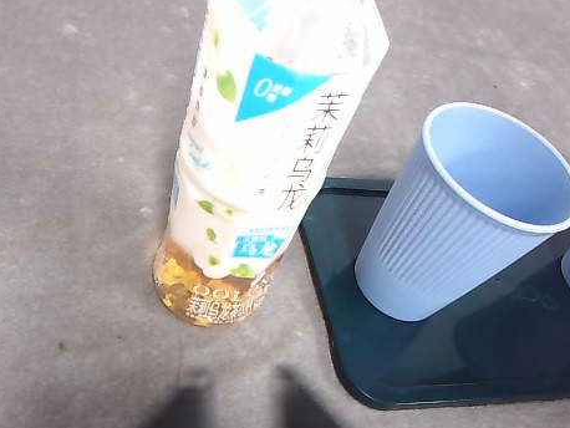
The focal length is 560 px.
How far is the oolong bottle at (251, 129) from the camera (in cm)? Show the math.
Real size ≈ 5.9 cm
Edges: (186, 116), (336, 147)
Apparent size = √((336 − 186)² + (147 − 116)²) = 153 px
Depth = focal length × real size / apparent size = 560 × 5.9 / 153 = 21.6 cm
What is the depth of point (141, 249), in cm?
32.4
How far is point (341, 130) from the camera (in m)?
0.21
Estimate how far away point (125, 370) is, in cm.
28.0
